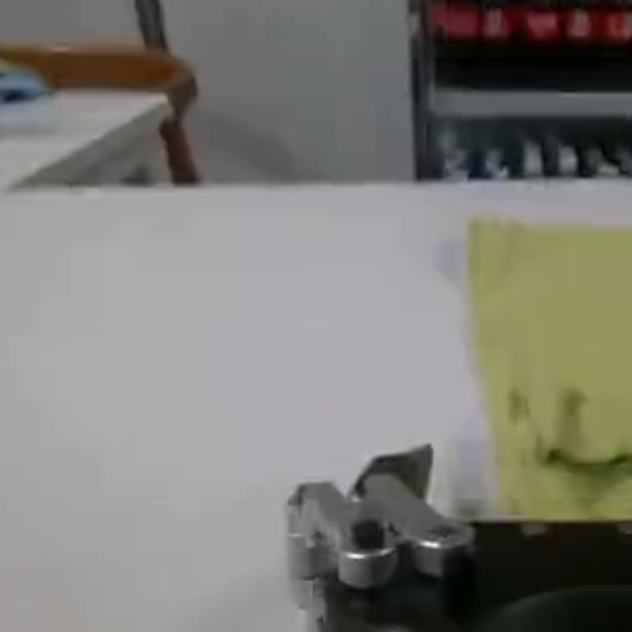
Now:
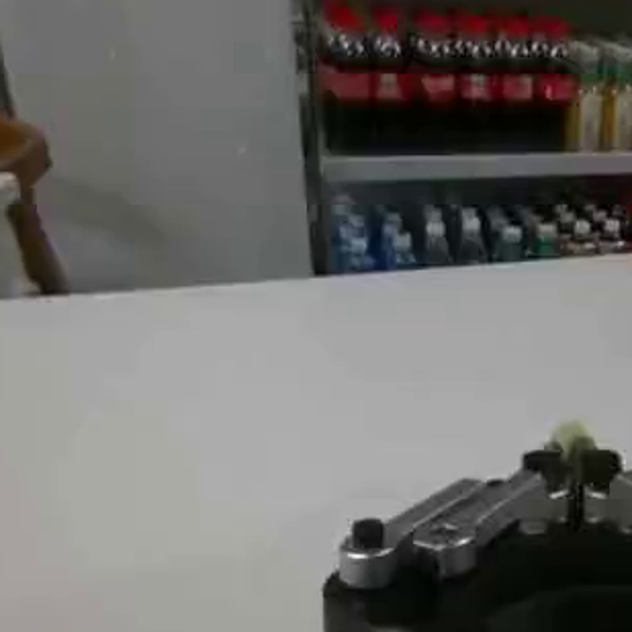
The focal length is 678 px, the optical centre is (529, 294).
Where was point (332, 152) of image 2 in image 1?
[441, 88]
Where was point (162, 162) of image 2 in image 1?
[290, 97]
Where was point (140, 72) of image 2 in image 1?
[273, 12]
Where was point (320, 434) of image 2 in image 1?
[390, 294]
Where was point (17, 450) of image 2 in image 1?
[163, 288]
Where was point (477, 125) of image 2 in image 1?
[579, 63]
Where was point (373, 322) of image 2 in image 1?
[448, 218]
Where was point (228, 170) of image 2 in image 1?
[347, 106]
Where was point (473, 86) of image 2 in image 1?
[576, 24]
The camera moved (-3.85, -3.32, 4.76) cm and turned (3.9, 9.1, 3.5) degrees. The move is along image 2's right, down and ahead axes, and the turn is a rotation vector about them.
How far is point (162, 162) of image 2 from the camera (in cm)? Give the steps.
Same point in image 1: (290, 97)
Lens distortion: small
Corrected for the turn = (290, 97) rotated by (-3.9, -9.1, -3.5) degrees = (155, 153)
Parallax in y = 153 - 162 = -9 px, too small to triangulate
Depth by eye ≈ 158.8 cm
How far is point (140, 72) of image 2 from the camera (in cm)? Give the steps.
Same point in image 1: (273, 12)
Lens distortion: small
Corrected for the turn = (273, 12) rotated by (-3.9, -9.1, -3.5) degrees = (133, 65)
Parallax in x = 133 - 140 = -7 px, too small to triangulate
Depth by eye ≈ 150.7 cm
